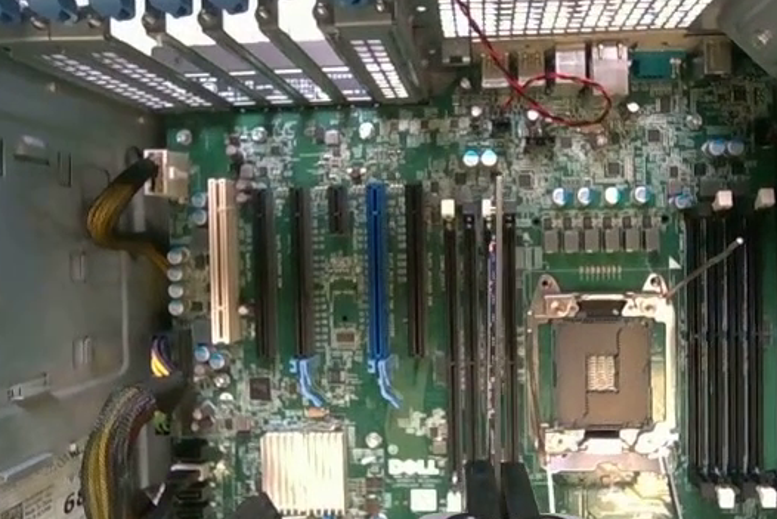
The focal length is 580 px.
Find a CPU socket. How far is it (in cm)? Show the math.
Location: (601, 380)
Edges: (601, 293), (601, 454)
Apparent size = 454 - 293 = 161 px
True size ≈ 8.3 cm
Distance from the camera = focal length * true size / apparent size = 580 * 8.3 / 161 = 29.9 cm
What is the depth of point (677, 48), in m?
0.283
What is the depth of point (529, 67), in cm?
28.8
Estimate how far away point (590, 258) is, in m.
0.304
